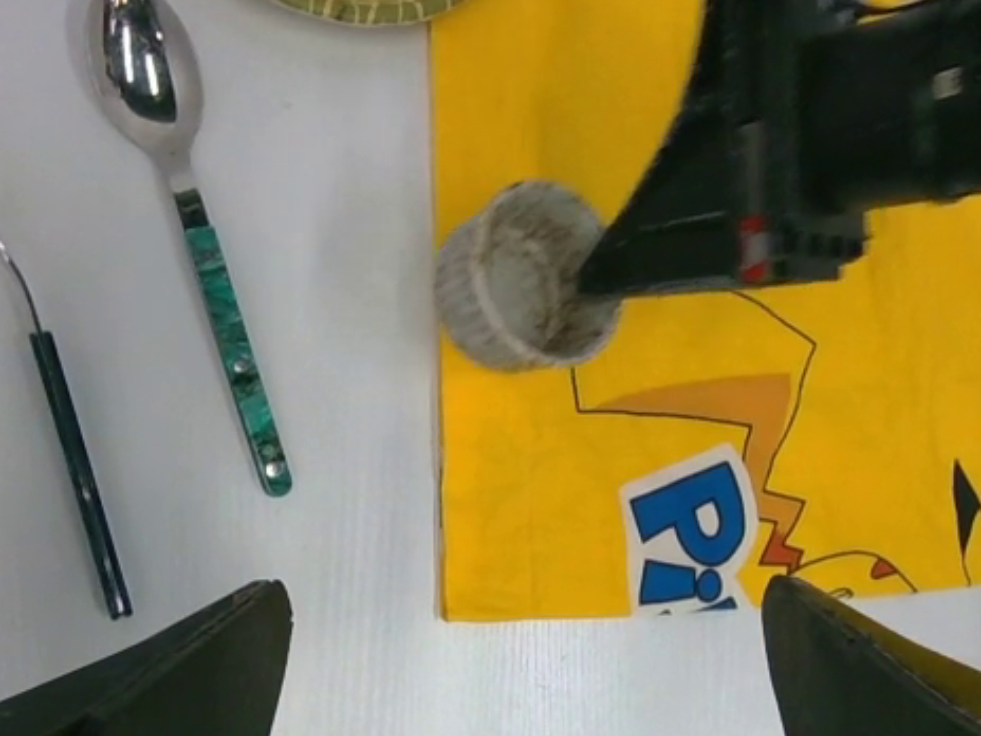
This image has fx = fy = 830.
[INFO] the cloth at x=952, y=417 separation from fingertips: 17.3 in.
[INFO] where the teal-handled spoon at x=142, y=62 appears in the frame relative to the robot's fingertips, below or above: Above.
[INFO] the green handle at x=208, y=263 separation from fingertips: 10.0 in.
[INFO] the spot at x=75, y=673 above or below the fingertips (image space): Below.
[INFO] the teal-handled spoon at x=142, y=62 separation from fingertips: 11.3 in.
